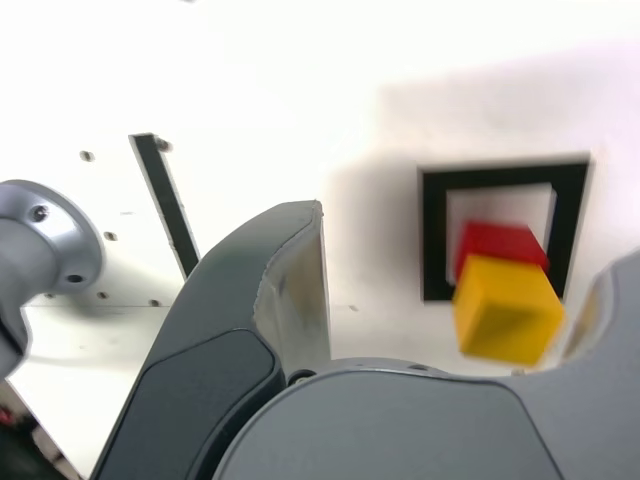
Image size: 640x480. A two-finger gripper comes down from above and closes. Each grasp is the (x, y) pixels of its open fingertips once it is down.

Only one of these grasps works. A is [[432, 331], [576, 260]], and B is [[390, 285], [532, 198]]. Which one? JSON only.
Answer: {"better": "A", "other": "misses"}

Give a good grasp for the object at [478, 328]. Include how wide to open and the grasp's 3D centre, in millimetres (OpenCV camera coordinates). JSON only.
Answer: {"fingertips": [[436, 295], [562, 299]], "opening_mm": 68, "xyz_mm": [104, 32, 222]}

